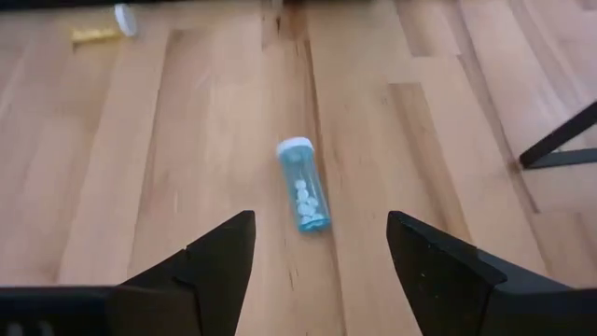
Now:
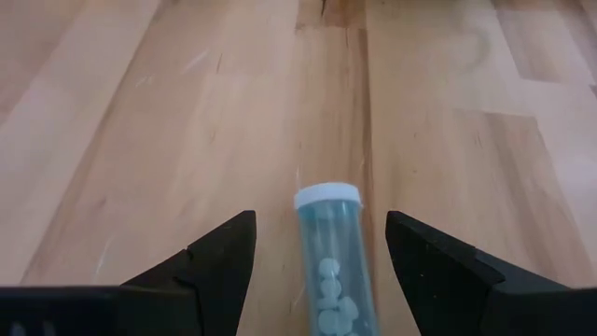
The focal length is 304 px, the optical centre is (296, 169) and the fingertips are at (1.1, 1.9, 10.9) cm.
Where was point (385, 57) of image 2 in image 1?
[323, 57]
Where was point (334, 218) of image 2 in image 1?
[300, 159]
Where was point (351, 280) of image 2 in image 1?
[313, 189]
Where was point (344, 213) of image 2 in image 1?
[305, 155]
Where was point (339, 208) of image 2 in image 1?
[302, 153]
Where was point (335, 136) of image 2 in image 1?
[296, 115]
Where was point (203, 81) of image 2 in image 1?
[209, 94]
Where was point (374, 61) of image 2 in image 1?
[316, 62]
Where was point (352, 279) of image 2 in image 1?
[313, 189]
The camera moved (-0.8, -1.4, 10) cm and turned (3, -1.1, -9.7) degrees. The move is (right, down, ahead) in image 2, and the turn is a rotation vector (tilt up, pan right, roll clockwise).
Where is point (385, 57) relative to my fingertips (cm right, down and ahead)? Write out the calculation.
Match in image 1: (323, 57)
Lens distortion: small
With the camera's turn undone = (323, 57) rotated by (-3, 1.1, 9.7) degrees = (345, 81)
Shift in x = 345 − 385 = -40 px
Pixels from centre = 345 − 296 = 49 px
Depth = (focal length × move right − pixels from centre × move ahead) ÷ shift = (304 × (-0.8) − 49 × 10) ÷ (-40) = (-243.2 − 490) ÷ (-40) = -733.2 ÷ (-40) = 18.3 cm
Right of the camera = (x − centre x) × depth ÷ focal length = (385 − 296) × 18.3 ÷ 304 = 5.4 cm
Down from the camera = (y − centre y) × depth ÷ focal length = (57 − 169) × 18.3 ÷ 304 = -6.7 cm
Offset = (right, down, depth) − fingertips = (5.4, -6.7, 18.3) − (1.1, 1.9, 10.9) = (4.3, -8.6, 7.4) cm
Between the fingers? no
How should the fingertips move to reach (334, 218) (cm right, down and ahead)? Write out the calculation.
Match in image 1: (300, 159)
Lens distortion: small
With the camera's turn undone = (300, 159) rotated by (-3, 1.1, 9.7) degrees = (306, 176)
Shift in y = 176 − 218 = -42 px
Pixels from centre = 176 − 169 = 7 px
Depth = (focal length × move down − pixels from centre × move ahead) ÷ shift = (304 × (-1.4) − 7 × 10) ÷ (-42) = (-425.6 − 70) ÷ (-42) = -495.6 ÷ (-42) = 11.8 cm
Right of the camera = (x − centre x) × depth ÷ focal length = (334 − 296) × 11.8 ÷ 304 = 1.5 cm
Down from the camera = (y − centre y) × depth ÷ focal length = (218 − 169) × 11.8 ÷ 304 = 1.9 cm
Offset = (right, down, depth) − fingertips = (1.5, 1.9, 11.8) − (1.1, 1.9, 10.9) = (0.4, 0.0, 0.9) cm
Between the fingers? maybe
